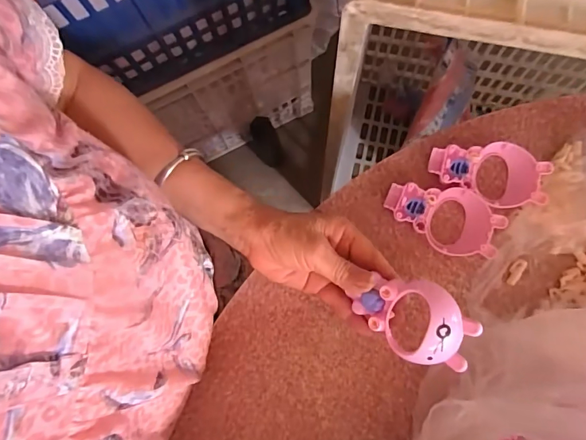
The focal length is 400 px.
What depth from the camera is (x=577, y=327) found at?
299mm

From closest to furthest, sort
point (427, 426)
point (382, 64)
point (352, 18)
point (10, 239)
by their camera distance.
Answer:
1. point (10, 239)
2. point (427, 426)
3. point (352, 18)
4. point (382, 64)

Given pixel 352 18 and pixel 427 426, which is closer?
pixel 427 426

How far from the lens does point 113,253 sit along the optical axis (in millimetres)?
234

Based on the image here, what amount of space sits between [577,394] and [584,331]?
4.7cm

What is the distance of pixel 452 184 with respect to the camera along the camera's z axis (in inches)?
14.07

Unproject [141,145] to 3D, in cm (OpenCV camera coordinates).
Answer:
(-13.4, -6.6, 36.2)

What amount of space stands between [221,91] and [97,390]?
0.789 meters

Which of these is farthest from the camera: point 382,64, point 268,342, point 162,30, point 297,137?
point 297,137

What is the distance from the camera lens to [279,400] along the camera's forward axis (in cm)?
35.8

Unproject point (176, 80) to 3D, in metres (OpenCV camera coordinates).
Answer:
(-0.220, -0.267, 0.770)

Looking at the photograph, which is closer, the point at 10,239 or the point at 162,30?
the point at 10,239

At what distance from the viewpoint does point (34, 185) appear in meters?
0.197

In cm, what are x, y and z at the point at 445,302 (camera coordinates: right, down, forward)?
(10.9, 5.9, 28.0)

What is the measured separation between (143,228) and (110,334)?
2.61 inches

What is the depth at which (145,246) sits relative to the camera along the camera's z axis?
10.02 inches

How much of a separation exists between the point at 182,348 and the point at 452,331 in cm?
20.9

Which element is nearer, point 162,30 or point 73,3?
point 73,3

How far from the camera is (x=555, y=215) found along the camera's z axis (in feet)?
1.162

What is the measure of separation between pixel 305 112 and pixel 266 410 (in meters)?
0.986

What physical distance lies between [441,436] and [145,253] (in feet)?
0.792

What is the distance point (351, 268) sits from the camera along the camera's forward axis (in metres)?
0.313

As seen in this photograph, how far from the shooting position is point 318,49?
124.4 centimetres
